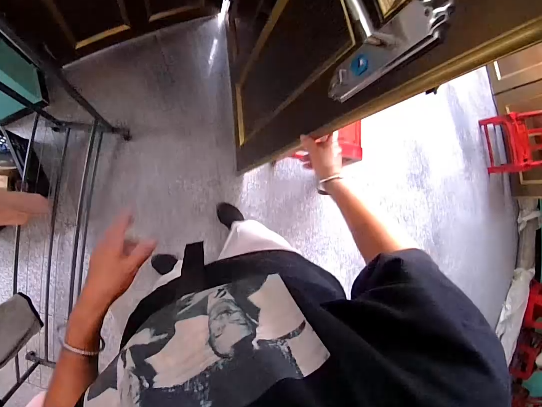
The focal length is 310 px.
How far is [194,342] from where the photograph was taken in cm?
23.0

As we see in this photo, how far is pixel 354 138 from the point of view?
46.11 inches

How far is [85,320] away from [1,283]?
4.423 ft

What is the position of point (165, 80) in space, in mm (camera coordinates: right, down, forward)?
(-453, -568, 1265)

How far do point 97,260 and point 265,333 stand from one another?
0.243 metres

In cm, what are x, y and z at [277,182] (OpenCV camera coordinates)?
(3.4, -9.6, 144.8)

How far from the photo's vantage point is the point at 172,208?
1318 millimetres

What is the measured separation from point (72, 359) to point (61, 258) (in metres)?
1.101

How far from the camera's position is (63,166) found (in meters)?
1.114

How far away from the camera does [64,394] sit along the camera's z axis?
0.259 m

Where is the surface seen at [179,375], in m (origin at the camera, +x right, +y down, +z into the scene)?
(-0.066, 0.137, 0.209)

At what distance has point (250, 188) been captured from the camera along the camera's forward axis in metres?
1.411

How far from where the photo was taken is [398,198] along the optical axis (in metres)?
1.681

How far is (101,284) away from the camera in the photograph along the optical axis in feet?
1.033

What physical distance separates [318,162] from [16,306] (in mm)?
824

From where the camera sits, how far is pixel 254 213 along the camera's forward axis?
1.434 m
